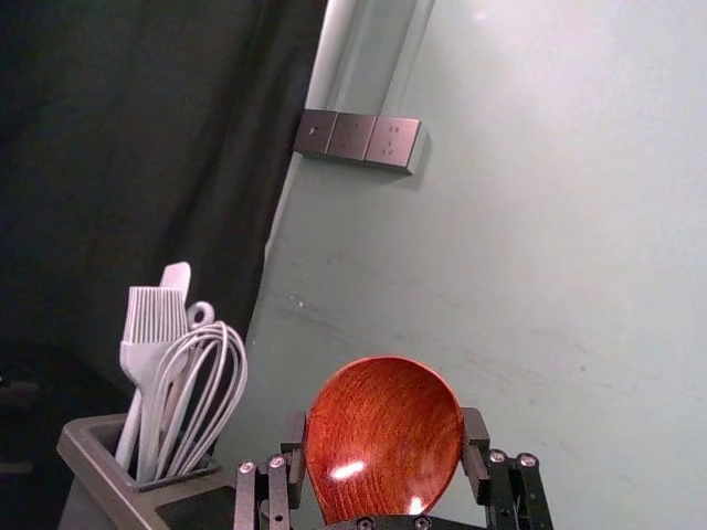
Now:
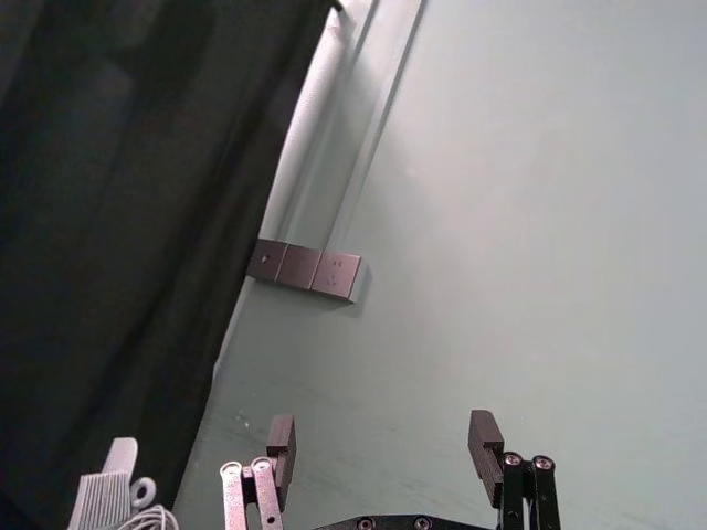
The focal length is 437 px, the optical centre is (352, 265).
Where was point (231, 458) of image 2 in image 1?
[287, 337]
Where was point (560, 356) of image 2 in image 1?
[657, 220]
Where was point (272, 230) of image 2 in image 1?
[320, 97]
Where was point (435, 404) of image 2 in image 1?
[504, 278]
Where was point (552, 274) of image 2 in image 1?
[655, 125]
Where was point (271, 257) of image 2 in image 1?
[319, 129]
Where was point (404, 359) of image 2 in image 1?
[469, 231]
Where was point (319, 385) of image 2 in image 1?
[376, 263]
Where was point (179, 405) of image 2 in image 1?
[233, 286]
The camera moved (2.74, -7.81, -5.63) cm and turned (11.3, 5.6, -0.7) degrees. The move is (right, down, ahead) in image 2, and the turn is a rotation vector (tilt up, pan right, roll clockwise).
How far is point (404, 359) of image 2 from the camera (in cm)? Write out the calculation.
Match in image 1: (469, 231)
Lens distortion: small
Corrected for the turn = (469, 231) rotated by (-11.3, -5.6, 0.7) degrees = (424, 319)
Parallax in y = 319 − 359 = -40 px
Pixels from centre = 319 − 265 = 54 px
Depth = (focal length × move down − pixels from centre × move ahead) / parallax = (437 × (-7.81) − 54 × (-5.63)) / (-40) = (-3412.97 − (-304.02)) / (-40) = -3108.95 / (-40) = 77.7 cm
